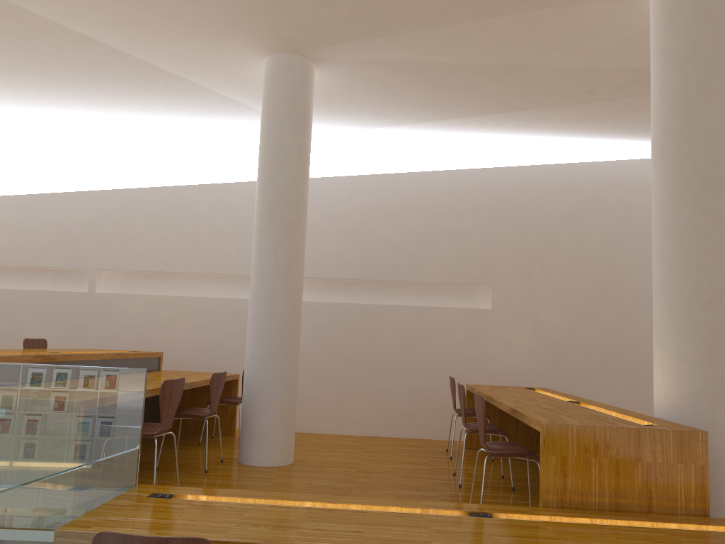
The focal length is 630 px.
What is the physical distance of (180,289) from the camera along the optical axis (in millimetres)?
7072

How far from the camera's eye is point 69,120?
693 cm

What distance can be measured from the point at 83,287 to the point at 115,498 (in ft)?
16.3

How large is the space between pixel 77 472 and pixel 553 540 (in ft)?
6.16

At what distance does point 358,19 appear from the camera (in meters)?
4.49

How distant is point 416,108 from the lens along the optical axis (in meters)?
6.04

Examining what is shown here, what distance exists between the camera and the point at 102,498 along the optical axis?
8.83 ft

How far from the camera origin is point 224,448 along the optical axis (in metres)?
5.45

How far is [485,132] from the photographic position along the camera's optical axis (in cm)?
664

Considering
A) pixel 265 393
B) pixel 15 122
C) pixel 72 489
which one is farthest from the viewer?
pixel 15 122

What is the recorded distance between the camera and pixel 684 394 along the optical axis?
3.39 m

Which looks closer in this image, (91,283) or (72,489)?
(72,489)

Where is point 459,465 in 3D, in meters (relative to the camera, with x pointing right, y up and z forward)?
(0.79, -1.58, 5.11)

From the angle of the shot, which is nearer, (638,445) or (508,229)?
(638,445)

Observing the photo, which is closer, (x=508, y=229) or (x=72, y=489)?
(x=72, y=489)

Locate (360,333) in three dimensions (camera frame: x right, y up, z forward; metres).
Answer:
(-0.02, -0.66, 6.69)

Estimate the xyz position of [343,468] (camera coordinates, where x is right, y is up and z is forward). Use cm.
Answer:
(-14, -150, 478)

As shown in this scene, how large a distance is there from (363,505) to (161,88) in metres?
4.74

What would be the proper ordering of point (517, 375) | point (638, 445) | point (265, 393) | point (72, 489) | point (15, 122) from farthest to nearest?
point (15, 122) → point (517, 375) → point (265, 393) → point (638, 445) → point (72, 489)

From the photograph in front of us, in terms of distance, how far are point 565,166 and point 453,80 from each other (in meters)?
2.06

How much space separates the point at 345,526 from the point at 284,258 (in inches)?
108

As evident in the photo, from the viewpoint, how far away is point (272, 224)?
194 inches

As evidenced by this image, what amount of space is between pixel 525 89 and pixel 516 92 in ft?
0.31
